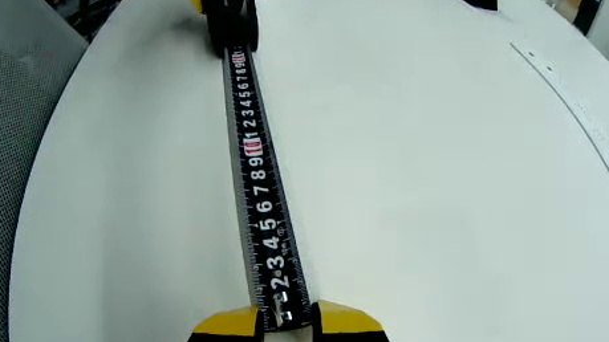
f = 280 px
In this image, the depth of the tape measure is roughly 13 cm.
